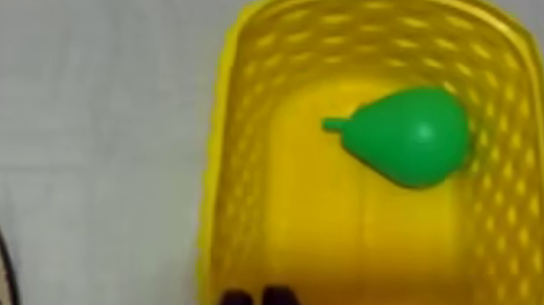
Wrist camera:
Operator: With pixel columns counted from the left edge, is the pear's column minus the centre column positive or negative?
Robot: positive
Operator: If this photo were rotated 180 degrees, would the pear end up left of centre?
Robot: yes
